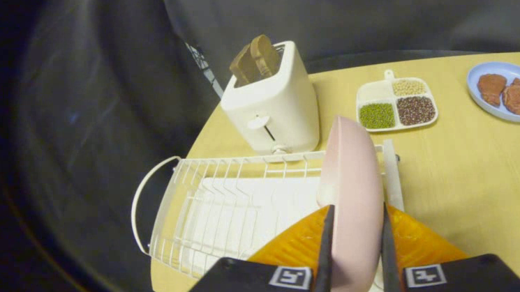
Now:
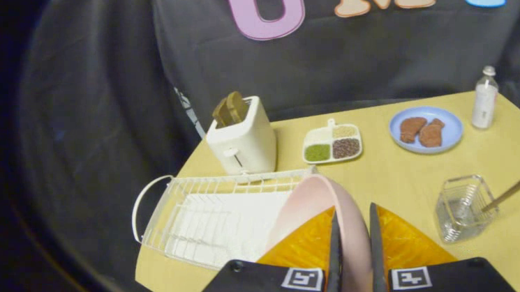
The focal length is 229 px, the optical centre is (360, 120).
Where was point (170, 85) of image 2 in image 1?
[179, 39]
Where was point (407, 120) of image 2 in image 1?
[485, 78]
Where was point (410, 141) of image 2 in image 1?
[495, 105]
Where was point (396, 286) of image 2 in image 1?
on the gripper
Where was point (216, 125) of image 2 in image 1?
[236, 82]
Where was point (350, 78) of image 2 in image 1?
[406, 24]
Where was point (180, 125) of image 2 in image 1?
[194, 88]
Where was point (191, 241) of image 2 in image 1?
[211, 248]
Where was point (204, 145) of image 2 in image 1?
[220, 112]
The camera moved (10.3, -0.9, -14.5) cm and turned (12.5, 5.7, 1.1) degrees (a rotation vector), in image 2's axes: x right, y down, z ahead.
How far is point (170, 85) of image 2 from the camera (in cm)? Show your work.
Same point in image 1: (179, 39)
Lens distortion: too large to triangulate
Estimated depth ≈ 69.6 cm
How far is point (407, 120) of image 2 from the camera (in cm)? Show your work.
Same point in image 1: (485, 78)
Lens distortion: too large to triangulate
Estimated depth ≈ 64.3 cm
